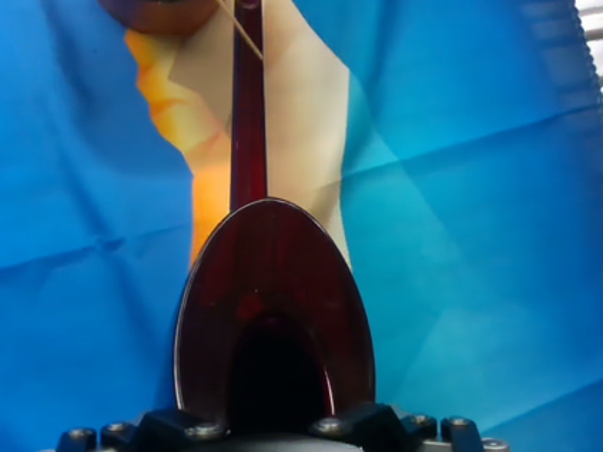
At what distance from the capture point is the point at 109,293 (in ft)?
1.424

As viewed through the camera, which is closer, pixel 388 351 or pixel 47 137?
pixel 47 137

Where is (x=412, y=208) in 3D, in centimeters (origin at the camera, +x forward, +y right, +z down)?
(49.5, 8.5, -1.3)

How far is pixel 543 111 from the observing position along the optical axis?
525 mm

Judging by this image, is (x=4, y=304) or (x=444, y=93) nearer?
(x=4, y=304)

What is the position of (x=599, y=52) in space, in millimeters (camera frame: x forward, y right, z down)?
(543, 245, -143)

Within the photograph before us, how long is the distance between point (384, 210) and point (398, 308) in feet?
0.246

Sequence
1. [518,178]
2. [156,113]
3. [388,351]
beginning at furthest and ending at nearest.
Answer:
[518,178] → [388,351] → [156,113]

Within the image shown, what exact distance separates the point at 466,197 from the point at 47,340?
32.4 cm

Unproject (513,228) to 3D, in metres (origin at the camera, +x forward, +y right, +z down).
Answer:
(0.515, 0.167, 0.002)

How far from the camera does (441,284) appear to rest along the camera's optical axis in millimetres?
498

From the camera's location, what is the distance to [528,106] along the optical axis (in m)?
0.522

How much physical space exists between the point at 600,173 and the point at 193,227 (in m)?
0.335

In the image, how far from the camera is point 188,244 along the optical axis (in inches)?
17.60

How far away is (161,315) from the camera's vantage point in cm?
44.0

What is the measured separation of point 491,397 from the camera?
50.4 centimetres

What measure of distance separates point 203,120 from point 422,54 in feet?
0.585

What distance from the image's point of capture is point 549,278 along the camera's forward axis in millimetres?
521

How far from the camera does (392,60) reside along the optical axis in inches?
19.46

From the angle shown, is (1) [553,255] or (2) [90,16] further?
(1) [553,255]

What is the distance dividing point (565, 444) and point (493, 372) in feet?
0.276

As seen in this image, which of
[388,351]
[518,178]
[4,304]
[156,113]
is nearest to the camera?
[4,304]

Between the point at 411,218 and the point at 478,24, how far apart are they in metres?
0.163
